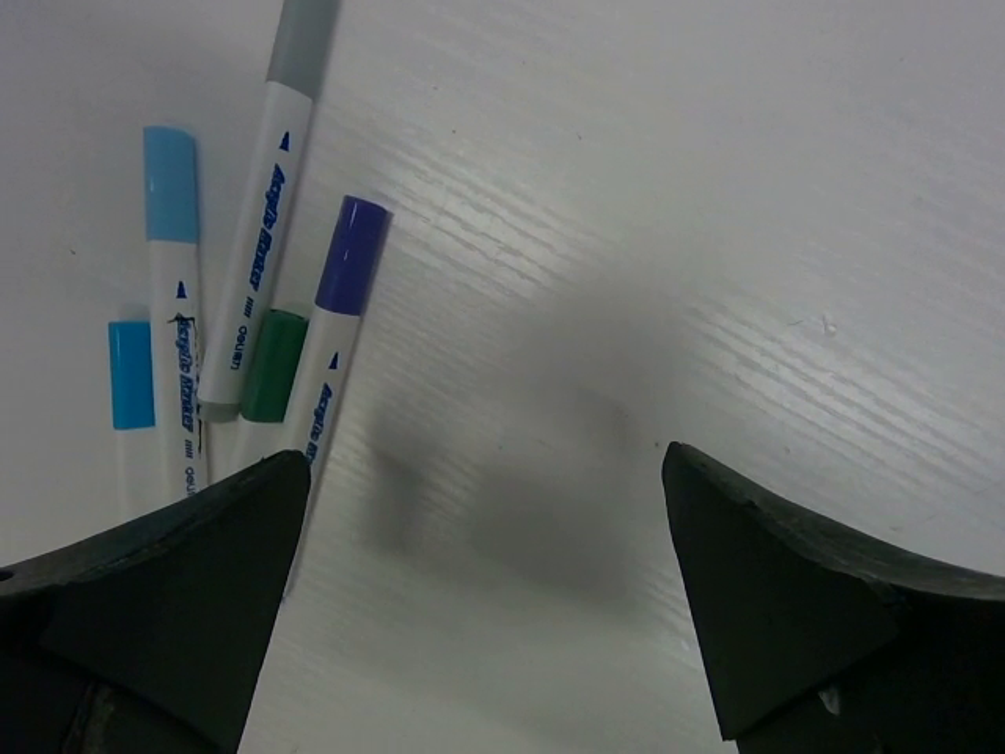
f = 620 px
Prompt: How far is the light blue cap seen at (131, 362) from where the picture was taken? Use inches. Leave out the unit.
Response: 6.7

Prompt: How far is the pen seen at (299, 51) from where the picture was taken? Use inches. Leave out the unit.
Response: 6.3

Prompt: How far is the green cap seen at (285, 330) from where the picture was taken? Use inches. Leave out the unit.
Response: 6.6

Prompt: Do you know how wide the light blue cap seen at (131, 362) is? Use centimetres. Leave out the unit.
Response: 1.1

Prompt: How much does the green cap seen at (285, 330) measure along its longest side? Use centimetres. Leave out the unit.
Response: 3.0

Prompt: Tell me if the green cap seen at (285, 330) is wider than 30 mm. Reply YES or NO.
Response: NO

